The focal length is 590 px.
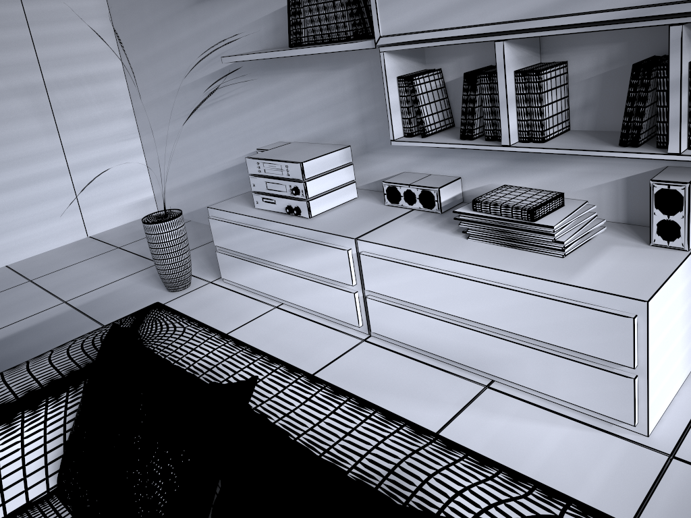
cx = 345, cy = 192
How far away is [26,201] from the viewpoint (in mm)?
4269

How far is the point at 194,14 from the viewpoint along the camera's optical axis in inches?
148

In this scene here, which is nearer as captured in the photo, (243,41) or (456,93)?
(456,93)

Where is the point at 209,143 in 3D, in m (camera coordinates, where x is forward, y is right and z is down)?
(4.10, -0.94, -0.34)

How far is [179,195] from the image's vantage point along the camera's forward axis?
182 inches

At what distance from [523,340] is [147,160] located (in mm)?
3698

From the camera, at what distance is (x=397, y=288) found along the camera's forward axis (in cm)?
232

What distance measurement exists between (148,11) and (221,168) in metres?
1.22

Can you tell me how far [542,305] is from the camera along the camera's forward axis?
6.14 feet

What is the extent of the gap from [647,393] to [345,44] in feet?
5.59

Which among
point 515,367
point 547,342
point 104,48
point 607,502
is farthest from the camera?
point 104,48

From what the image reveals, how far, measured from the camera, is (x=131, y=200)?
4.82m

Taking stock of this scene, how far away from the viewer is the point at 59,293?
11.7 ft

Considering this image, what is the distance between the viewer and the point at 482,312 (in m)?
2.05

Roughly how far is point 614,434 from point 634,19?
126 cm

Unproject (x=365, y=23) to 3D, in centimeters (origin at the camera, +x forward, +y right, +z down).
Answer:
(250, 8, -71)

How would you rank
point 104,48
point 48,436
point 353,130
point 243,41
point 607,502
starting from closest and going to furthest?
point 48,436 → point 607,502 → point 353,130 → point 243,41 → point 104,48

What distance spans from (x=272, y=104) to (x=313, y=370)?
65.7 inches

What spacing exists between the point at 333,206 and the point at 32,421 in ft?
5.44

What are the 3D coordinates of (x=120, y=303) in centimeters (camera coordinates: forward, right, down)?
(329, -125, 61)

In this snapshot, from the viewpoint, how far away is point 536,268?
6.38ft

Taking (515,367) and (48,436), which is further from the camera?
(515,367)

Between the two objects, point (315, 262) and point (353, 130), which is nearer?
point (315, 262)
